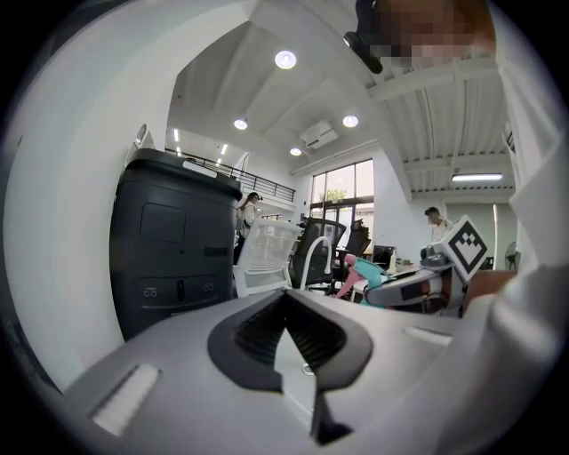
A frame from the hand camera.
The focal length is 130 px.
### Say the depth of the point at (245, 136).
~5.147 meters

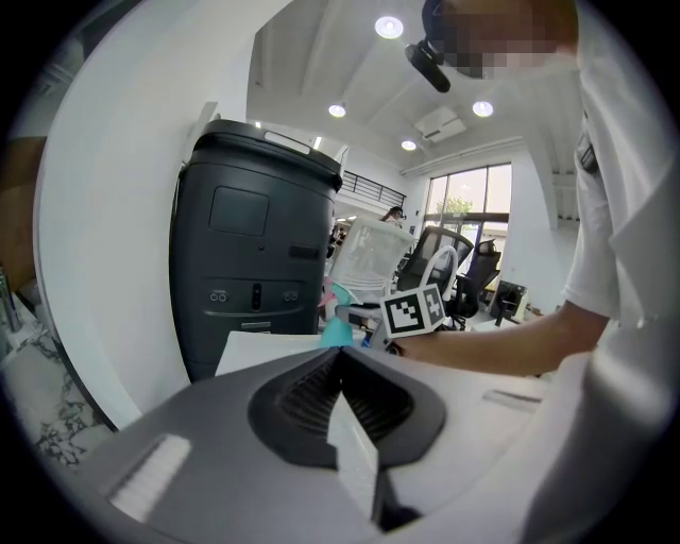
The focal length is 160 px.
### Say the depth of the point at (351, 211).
~5.990 meters

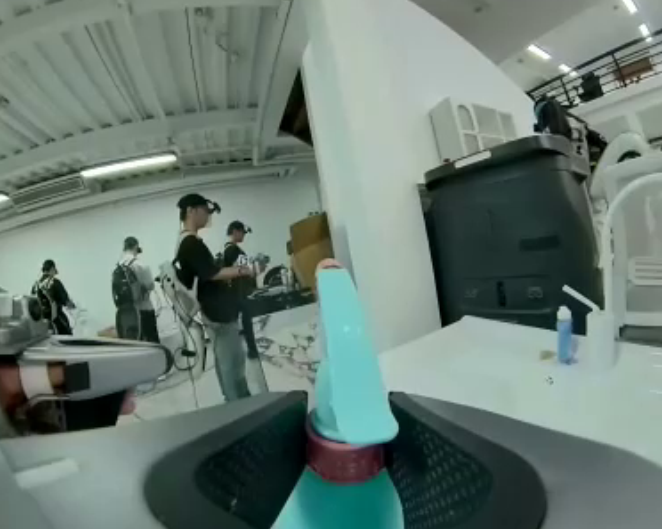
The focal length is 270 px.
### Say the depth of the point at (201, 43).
~1.673 meters

